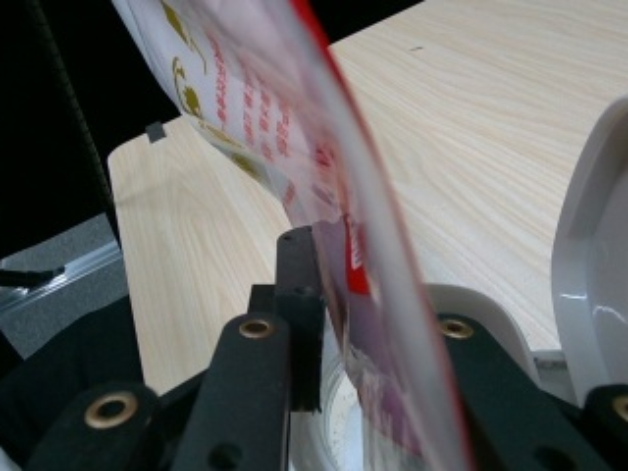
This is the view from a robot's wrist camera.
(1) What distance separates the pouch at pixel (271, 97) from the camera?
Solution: 10 centimeters
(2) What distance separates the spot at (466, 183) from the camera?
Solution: 33 centimeters
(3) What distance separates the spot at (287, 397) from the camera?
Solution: 6 centimeters
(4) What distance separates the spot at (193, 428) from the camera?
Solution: 5 centimeters
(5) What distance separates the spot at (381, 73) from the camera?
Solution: 47 centimeters
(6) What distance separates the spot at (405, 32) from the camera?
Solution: 53 centimeters
